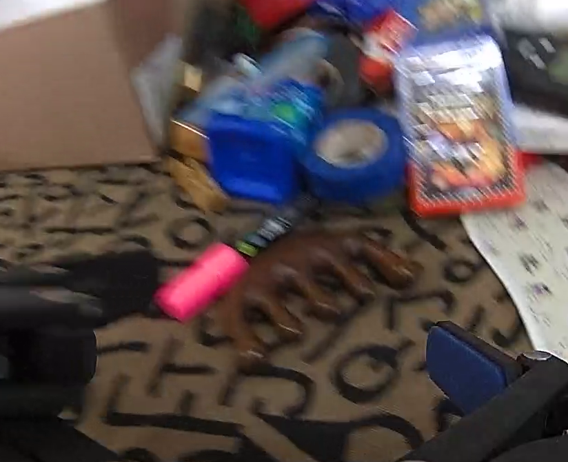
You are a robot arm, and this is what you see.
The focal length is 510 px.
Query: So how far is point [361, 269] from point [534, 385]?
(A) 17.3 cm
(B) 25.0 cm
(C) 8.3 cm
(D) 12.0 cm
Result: (A)
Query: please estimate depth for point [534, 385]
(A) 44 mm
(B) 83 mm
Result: (B)
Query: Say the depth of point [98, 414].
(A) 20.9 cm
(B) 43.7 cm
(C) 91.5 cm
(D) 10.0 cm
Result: (A)
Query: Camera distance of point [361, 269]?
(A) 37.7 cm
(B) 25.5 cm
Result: (B)
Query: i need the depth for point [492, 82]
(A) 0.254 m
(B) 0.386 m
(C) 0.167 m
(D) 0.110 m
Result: (A)
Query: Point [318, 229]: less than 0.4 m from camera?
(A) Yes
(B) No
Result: (A)
